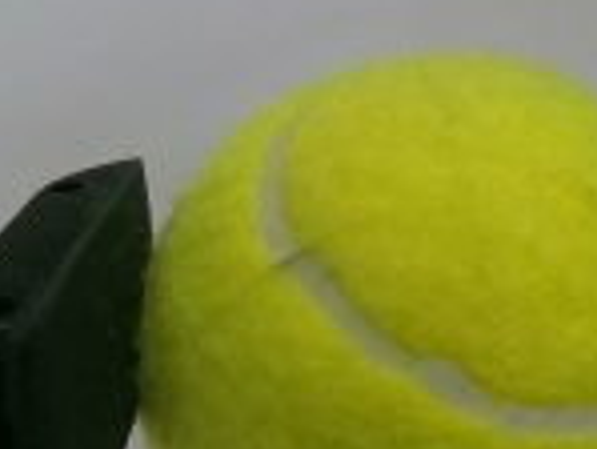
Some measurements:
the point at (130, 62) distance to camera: 8.7 inches
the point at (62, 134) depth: 8.1 inches
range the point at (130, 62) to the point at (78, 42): 0.6 inches
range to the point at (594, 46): 9.4 inches
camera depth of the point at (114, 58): 8.7 inches
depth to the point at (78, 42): 8.8 inches
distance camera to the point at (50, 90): 8.4 inches
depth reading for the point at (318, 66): 8.8 inches
